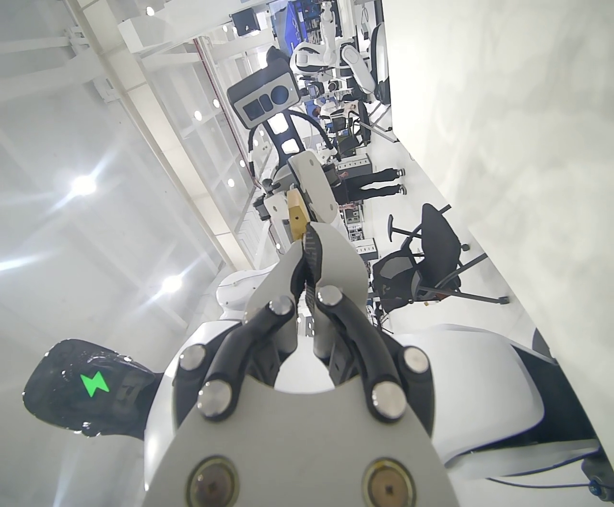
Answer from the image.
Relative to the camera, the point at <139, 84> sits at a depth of 3.0 m.
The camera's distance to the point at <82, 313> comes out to 2.4 m.
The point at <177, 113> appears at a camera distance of 3.8 m.
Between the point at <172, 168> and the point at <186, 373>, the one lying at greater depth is the point at <172, 168>.
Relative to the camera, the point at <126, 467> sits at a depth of 2.3 m.
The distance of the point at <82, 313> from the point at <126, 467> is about 1.8 m.
